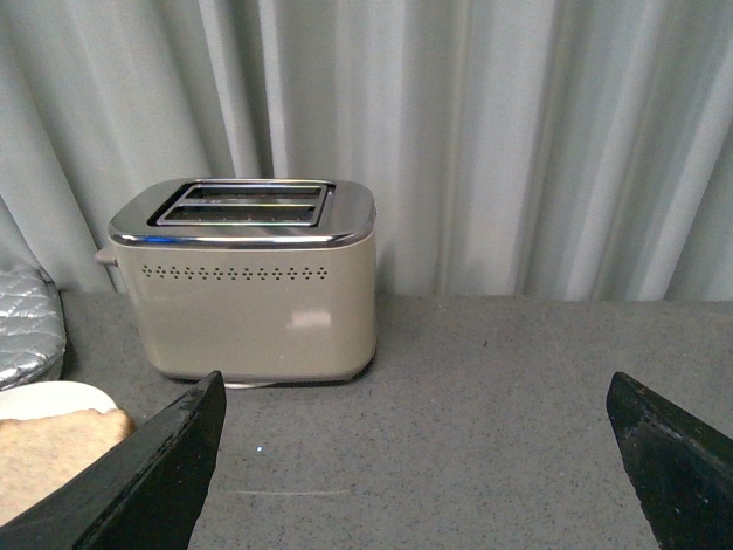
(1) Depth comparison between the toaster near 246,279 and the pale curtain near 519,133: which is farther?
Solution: pale curtain
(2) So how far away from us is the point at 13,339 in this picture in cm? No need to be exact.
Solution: 51
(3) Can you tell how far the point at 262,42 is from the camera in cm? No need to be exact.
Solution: 53
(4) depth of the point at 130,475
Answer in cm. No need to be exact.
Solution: 7
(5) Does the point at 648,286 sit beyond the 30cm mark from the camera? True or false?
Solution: True
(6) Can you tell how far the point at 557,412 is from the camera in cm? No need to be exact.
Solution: 47
